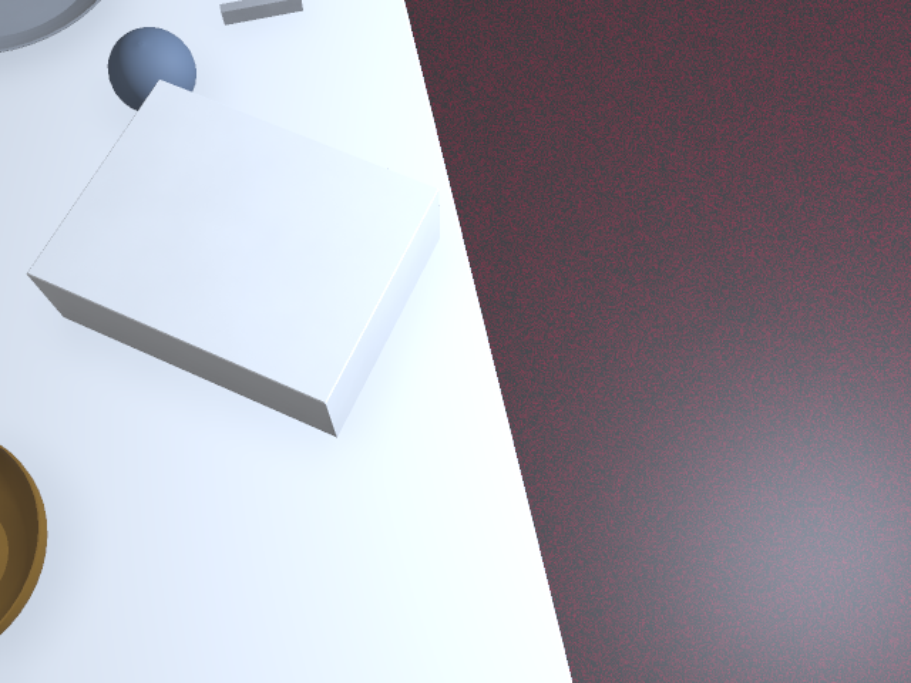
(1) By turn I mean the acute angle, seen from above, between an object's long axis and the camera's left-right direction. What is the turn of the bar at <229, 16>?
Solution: 14°
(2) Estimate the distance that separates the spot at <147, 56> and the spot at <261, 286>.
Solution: 22.2 centimeters
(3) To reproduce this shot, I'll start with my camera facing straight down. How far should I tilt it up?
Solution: 23°
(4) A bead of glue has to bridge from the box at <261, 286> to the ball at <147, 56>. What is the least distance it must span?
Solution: 0.9 centimeters
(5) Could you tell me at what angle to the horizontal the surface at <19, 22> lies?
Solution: 0°
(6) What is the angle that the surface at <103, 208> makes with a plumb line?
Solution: 90°
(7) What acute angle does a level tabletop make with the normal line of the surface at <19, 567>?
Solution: 61°
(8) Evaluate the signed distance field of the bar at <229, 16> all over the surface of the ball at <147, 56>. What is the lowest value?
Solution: 5.4 centimeters
